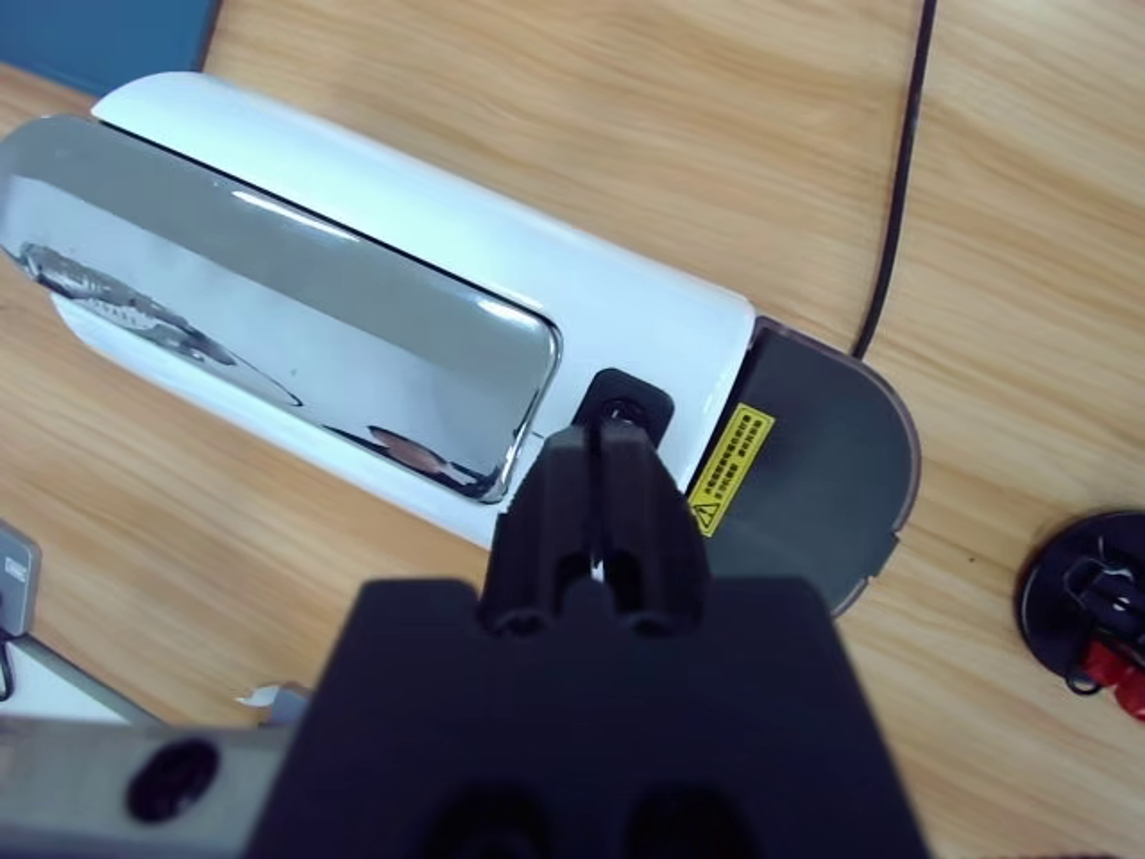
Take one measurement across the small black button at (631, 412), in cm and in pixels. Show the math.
Real span ≈ 2.1 cm
Edges: (586, 393), (666, 428)
Span in pixels = sqrt((666 - 586)^2 + (428 - 393)^2) = 87 px
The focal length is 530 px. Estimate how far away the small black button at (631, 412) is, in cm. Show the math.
Distance from the camera = focal length * real span / span in pixels = 530 * 2.1 / 87 = 12.8 cm
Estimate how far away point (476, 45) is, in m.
0.322
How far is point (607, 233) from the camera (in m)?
0.329
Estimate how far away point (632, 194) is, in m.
0.322
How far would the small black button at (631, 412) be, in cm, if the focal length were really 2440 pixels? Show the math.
Distance from the camera = focal length * real span / span in pixels = 2440 * 2.1 / 87 = 58.9 cm
